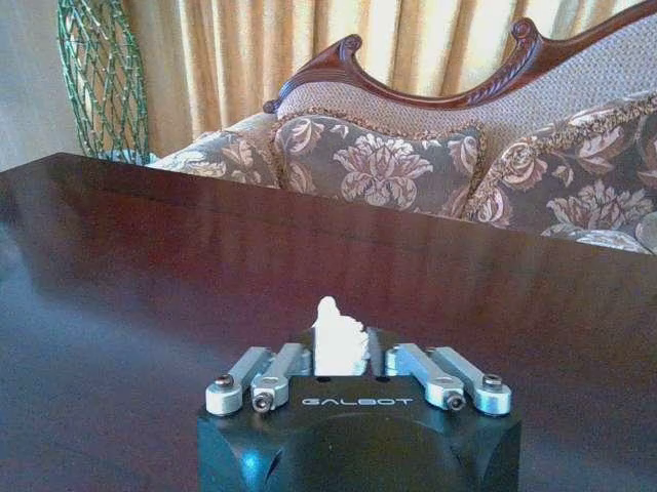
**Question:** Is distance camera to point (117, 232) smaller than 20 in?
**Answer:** Yes

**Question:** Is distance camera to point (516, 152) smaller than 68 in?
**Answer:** Yes

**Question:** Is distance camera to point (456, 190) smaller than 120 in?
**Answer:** Yes

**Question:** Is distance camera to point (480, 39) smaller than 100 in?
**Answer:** Yes

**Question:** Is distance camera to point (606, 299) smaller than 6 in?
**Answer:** No

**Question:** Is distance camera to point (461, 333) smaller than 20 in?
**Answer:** Yes

